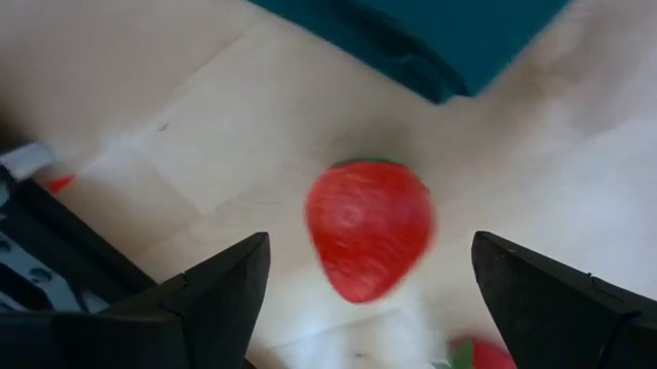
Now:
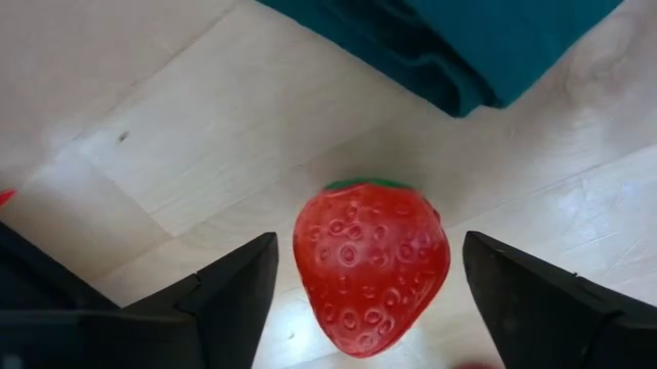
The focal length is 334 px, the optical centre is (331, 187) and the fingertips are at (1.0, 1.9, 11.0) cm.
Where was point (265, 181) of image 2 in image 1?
[280, 164]
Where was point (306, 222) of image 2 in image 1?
[316, 193]
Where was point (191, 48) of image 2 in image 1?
[222, 55]
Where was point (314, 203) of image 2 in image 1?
[322, 177]
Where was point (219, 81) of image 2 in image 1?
[243, 81]
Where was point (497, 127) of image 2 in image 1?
[476, 114]
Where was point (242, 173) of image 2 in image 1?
[261, 157]
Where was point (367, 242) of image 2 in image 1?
[365, 209]
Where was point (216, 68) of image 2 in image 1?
[241, 70]
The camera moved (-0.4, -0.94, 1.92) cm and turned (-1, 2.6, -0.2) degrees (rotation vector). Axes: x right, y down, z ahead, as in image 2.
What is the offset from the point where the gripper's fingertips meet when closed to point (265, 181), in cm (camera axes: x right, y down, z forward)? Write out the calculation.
In image 1: (280, 164)
Lens distortion: small
Corrected for the turn = (280, 164) rotated by (1, -2.6, 0.2) degrees = (264, 158)
Parallax in y = 158 - 181 = -23 px
Pixels from centre = 158 - 187 = -29 px
Depth = (focal length × move down - pixels from centre × move ahead) / parallax = (334 × (-0.94) - (-29) × 1.92) / (-23) = (-313.96 - (-55.68)) / (-23) = -258.28 / (-23) = 11.2 cm
Right of the camera = (x - centre x) × depth / focal length = (265 - 331) × 11.2 / 334 = -2.2 cm
Down from the camera = (y - centre y) × depth / focal length = (181 - 187) × 11.2 / 334 = -0.2 cm
Offset = (right, down, depth) - fingertips = (-2.2, -0.2, 11.2) - (1.0, 1.9, 11.0) = (-3.2, -2.1, 0.2) cm
If I closed now, would that point be between the fingertips? no
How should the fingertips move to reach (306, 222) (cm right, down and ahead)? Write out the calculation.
In image 1: (316, 193)
Lens distortion: small
Corrected for the turn = (316, 193) rotated by (1, -2.6, 0.2) degrees = (301, 187)
Parallax in y = 187 - 222 = -35 px
Pixels from centre = 187 - 187 = 0 px
Depth = (focal length × move down - pixels from centre × move ahead) / parallax = (334 × (-0.94) - 0 × 1.92) / (-35) = (-313.96 - 0) / (-35) = -313.96 / (-35) = 9.0 cm
Right of the camera = (x - centre x) × depth / focal length = (306 - 331) × 9.0 / 334 = -0.7 cm
Down from the camera = (y - centre y) × depth / focal length = (222 - 187) × 9.0 / 334 = 0.9 cm
Offset = (right, down, depth) - fingertips = (-0.7, 0.9, 9.0) - (1.0, 1.9, 11.0) = (-1.7, -1.0, -2.0) cm
If I closed now, would that point be between the fingertips? maybe
